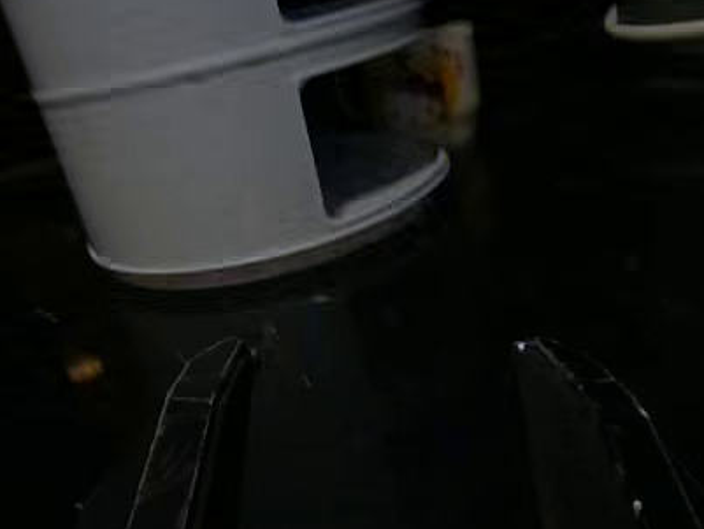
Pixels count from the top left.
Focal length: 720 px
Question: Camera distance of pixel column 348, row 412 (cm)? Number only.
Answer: 23

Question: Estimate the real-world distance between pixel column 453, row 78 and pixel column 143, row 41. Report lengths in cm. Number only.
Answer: 24

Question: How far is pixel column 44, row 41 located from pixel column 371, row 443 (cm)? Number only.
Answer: 25

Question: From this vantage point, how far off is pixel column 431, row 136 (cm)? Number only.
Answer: 50

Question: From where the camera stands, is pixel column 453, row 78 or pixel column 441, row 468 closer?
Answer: pixel column 441, row 468

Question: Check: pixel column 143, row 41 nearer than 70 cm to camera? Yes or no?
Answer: Yes

